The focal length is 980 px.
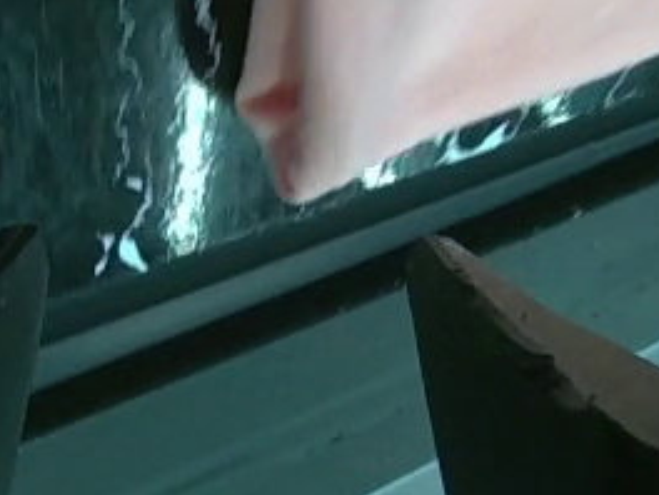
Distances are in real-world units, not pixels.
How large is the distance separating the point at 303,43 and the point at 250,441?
0.494ft

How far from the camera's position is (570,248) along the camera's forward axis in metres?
0.302

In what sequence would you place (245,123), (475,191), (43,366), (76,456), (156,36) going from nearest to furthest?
(156,36), (245,123), (43,366), (76,456), (475,191)

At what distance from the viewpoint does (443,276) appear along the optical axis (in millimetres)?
136

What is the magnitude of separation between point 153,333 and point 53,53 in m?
0.090

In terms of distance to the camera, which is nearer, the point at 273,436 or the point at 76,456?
the point at 76,456

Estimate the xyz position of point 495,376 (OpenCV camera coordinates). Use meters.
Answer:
(0.018, 0.014, 0.109)

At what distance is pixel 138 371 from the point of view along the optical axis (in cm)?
21.7

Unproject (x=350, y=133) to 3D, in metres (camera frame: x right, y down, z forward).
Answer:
(0.003, -0.019, 0.163)

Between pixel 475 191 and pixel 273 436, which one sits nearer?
pixel 475 191

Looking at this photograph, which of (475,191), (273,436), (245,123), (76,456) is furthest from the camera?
(273,436)

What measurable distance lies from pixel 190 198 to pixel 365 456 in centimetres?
16.9

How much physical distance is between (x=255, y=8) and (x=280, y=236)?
0.232ft

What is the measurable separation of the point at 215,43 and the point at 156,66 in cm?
1.1

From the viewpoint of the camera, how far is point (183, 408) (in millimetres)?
237

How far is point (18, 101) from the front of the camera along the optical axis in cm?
14.0

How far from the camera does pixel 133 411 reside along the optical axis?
8.81 inches

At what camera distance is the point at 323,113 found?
15.6 cm

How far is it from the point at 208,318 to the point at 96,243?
52 millimetres

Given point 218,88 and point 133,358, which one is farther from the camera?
point 133,358

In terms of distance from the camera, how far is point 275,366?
0.812 feet

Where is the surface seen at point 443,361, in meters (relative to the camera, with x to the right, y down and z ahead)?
(0.015, 0.015, 0.136)

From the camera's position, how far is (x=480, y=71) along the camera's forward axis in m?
0.177
